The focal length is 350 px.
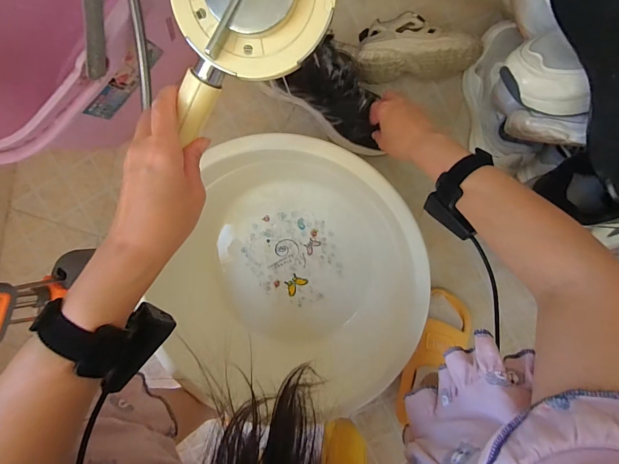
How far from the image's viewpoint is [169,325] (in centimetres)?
31.0

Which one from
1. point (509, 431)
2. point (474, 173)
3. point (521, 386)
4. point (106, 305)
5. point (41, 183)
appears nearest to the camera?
point (509, 431)

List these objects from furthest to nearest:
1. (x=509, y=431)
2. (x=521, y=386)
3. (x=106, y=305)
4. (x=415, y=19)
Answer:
(x=415, y=19), (x=521, y=386), (x=106, y=305), (x=509, y=431)

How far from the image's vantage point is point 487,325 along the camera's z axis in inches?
25.09

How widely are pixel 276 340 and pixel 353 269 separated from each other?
0.694ft

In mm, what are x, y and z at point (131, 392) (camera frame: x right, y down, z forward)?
(-201, 180, 393)

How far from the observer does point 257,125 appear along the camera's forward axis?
2.098 ft

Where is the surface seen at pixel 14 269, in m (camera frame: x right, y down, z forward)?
(-0.617, 0.079, 0.729)

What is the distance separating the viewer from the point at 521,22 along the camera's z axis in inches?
17.16

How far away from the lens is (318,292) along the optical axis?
2.239 feet

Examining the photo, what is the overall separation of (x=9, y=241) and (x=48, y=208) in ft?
0.352

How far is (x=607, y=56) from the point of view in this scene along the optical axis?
350 millimetres

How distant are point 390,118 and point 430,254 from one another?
0.319m

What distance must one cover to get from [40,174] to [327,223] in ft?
1.906

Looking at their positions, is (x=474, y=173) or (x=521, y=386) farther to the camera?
(x=474, y=173)

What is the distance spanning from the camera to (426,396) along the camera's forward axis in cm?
34.4

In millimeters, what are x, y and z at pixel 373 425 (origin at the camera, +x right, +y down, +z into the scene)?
(132, 396, 713)

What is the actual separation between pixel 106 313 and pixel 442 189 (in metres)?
0.344

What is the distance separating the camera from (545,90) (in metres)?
0.382

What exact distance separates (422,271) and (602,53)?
309 millimetres

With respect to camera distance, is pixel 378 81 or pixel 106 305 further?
pixel 378 81

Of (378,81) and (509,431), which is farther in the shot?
(378,81)

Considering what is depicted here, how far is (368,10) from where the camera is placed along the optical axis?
605 millimetres
